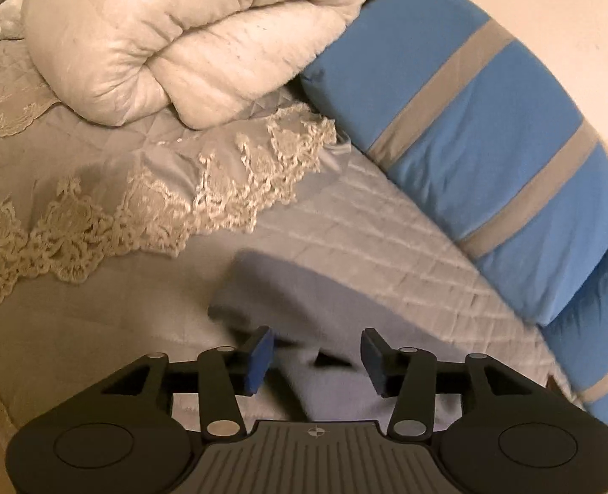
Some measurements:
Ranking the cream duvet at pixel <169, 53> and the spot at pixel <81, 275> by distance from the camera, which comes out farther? The cream duvet at pixel <169, 53>.
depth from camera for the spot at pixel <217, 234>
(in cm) 26.7 centimetres.
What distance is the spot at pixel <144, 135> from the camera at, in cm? 32.8 centimetres.
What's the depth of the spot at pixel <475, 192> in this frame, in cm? 40.4 centimetres.
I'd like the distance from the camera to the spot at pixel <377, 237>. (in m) 0.383 metres.
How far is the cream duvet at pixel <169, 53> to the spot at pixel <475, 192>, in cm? 43.4 centimetres.
